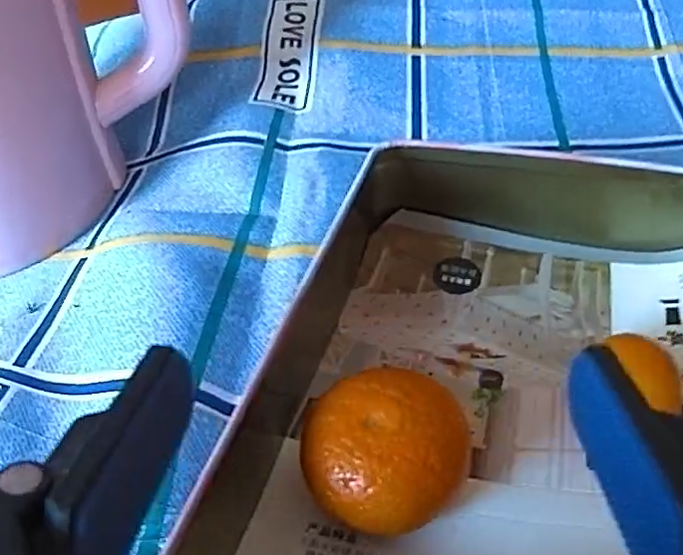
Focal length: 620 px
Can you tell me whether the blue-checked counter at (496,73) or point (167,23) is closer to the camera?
point (167,23)
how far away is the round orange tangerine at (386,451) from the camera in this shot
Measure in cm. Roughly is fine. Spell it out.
fifteen centimetres
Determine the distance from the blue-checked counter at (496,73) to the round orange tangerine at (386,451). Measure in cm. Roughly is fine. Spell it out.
twenty-six centimetres
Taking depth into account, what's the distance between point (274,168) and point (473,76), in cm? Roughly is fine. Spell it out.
thirteen centimetres
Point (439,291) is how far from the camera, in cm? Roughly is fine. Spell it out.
twenty-three centimetres
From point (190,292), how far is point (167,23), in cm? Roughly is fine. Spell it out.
thirteen centimetres
